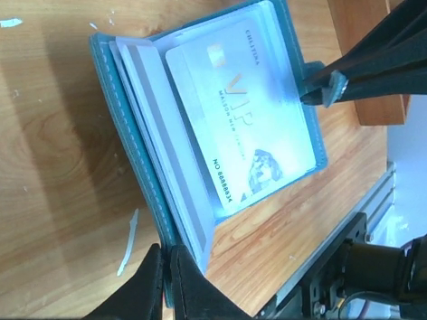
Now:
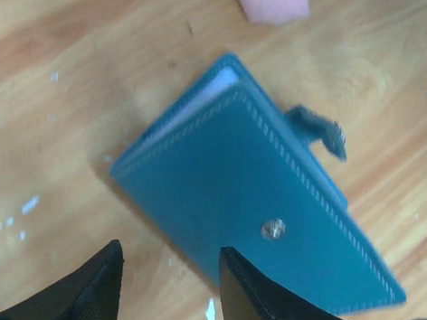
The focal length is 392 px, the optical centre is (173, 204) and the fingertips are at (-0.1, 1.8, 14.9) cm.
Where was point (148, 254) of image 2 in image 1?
[101, 138]
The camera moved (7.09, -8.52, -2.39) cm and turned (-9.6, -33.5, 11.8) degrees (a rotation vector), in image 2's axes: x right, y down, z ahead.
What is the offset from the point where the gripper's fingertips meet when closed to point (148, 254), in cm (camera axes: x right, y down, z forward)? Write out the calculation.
In image 1: (101, 138)
Lens distortion: small
Corrected for the turn = (101, 138) rotated by (9.6, 33.5, -11.8) degrees = (319, 53)
Parallax in y = 53 - 254 = -201 px
Pixels from centre = 53 - 204 = -151 px
Depth = (focal length · move down - pixels from centre · move ahead) / parallax = (392 · (-8.52) - (-151) · (-2.39)) / (-201) = (-3339.84 - 360.89) / (-201) = -3700.73 / (-201) = 18.4 cm
Right of the camera = (x - centre x) · depth / focal length = (148 - 173) · 18.4 / 392 = -1.2 cm
Down from the camera = (y - centre y) · depth / focal length = (254 - 204) · 18.4 / 392 = 2.3 cm
From the fingertips = (right, down, depth) - fingertips = (-1.2, 2.3, 18.4) - (-0.1, 1.8, 14.9) = (-1.1, 0.5, 3.5) cm
Between the fingers? no
